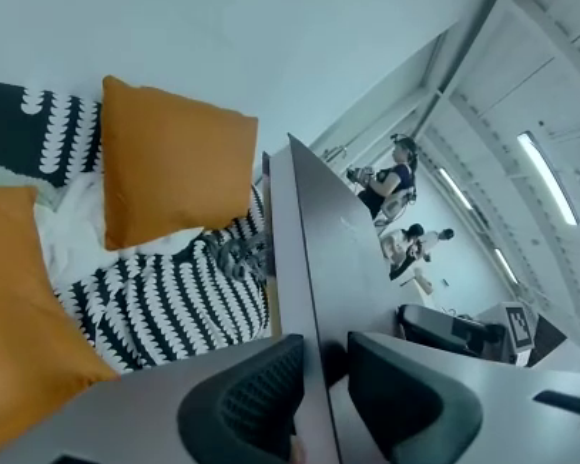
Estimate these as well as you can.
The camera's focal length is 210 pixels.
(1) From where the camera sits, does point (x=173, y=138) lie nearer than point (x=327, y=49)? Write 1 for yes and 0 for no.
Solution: 1
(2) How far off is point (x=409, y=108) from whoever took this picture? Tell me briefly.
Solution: Roughly 2.63 m from the viewpoint.
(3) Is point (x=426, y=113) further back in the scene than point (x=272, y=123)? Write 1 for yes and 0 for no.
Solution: 1
